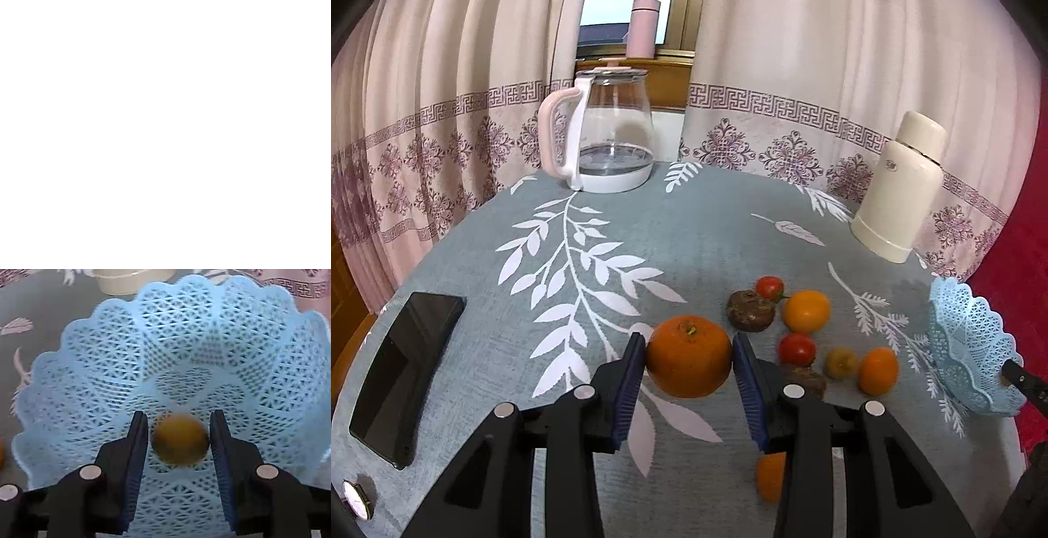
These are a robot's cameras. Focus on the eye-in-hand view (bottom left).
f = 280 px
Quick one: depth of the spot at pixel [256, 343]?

21.1 cm from the camera.

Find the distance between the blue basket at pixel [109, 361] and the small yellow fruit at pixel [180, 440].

Looks like 14.6 cm.

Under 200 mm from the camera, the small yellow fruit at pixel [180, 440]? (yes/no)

yes

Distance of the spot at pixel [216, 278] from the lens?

31.2 cm, roughly.

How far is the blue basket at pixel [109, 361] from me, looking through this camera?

Estimated at 24.2 cm.

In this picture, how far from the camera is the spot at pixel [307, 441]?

Roughly 13.5 cm.

